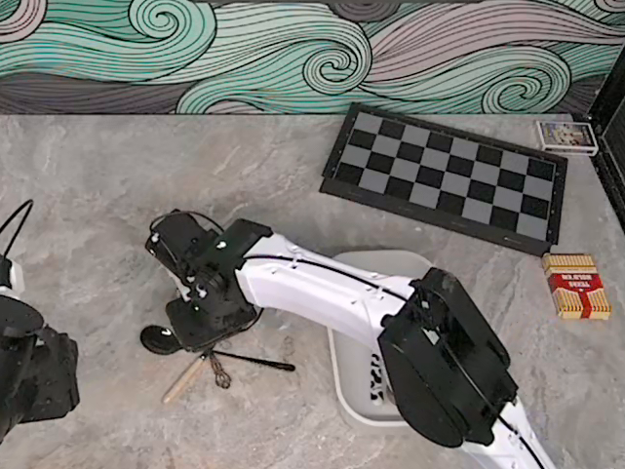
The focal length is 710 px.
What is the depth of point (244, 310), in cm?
72.7
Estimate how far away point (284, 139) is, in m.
1.22
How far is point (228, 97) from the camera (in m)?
1.26
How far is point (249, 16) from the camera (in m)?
1.12
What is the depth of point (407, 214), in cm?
107.9
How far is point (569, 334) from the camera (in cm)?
97.3
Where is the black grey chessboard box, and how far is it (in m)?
(405, 165), 1.120 m
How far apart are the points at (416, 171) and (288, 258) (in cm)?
49.7
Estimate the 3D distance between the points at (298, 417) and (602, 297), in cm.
46.2
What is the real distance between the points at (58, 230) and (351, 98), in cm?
54.2
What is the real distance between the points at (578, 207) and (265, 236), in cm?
65.1
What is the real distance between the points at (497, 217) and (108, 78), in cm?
68.3
